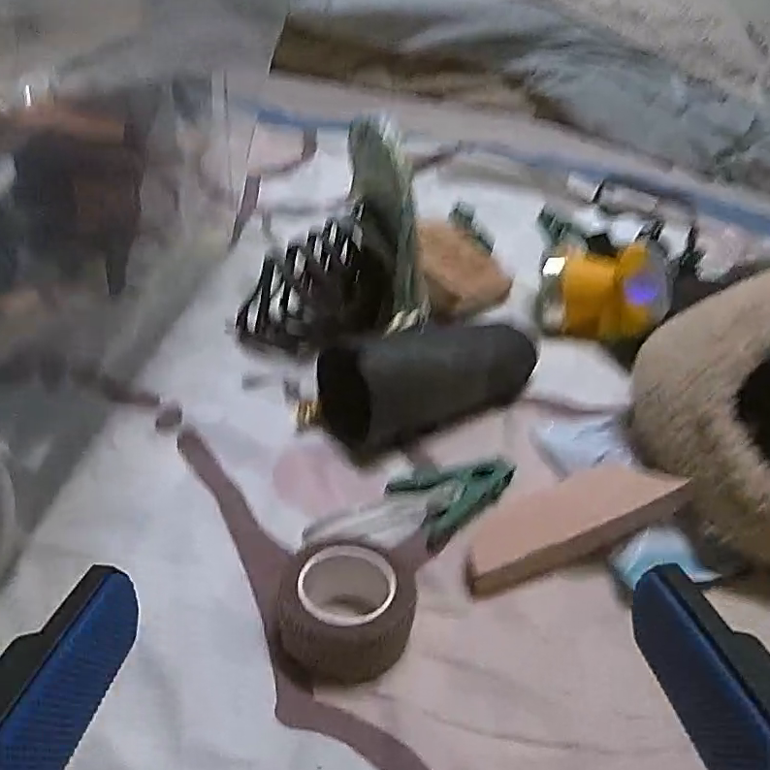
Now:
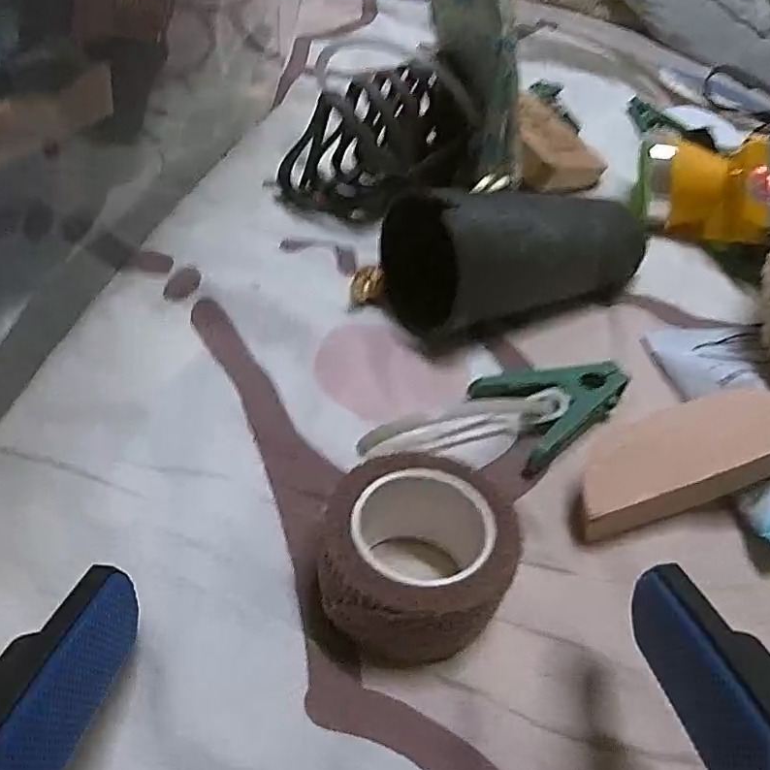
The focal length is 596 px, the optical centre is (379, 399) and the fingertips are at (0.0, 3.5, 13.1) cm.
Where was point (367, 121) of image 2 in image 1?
[302, 278]
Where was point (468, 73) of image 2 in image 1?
[384, 222]
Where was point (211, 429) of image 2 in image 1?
[198, 528]
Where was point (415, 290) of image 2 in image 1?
[341, 417]
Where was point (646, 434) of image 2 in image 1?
[523, 510]
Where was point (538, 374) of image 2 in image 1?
[440, 472]
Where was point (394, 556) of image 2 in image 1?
[330, 607]
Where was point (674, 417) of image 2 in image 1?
[546, 495]
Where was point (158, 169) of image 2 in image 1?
[142, 317]
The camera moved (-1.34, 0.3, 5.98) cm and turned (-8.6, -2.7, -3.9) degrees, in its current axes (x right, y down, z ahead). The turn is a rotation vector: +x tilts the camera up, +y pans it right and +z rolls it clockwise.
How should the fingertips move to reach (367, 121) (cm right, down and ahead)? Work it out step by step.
In image 1: (302, 278)
Lens distortion: too large to triangulate
Depth by eye ≈ 20.6 cm
Right of the camera ≈ -0.5 cm
Down from the camera ≈ -10.4 cm
From the fingertips = (right, down, depth) - fingertips = (-0.5, -10.4, 20.6) - (0.0, 3.5, 13.1) = (-0.5, -13.9, 7.5) cm
Between the fingers? no
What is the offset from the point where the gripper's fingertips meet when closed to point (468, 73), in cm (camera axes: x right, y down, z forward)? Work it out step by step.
In image 1: (384, 222)
Lens distortion: too large to triangulate
Depth by eye ≈ 21.0 cm
Right of the camera ≈ 3.6 cm
Down from the camera ≈ -13.0 cm
From the fingertips = (right, down, depth) - fingertips = (3.6, -13.0, 21.0) - (0.0, 3.5, 13.1) = (3.6, -16.5, 7.9) cm
Between the fingers? no
